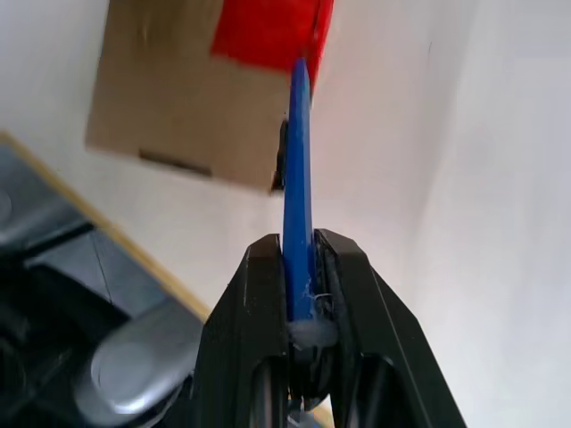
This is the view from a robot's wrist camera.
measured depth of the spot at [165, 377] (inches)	14.2
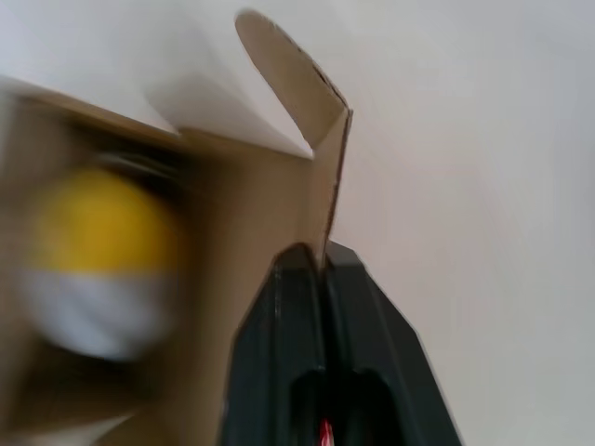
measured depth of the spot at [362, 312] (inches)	2.5
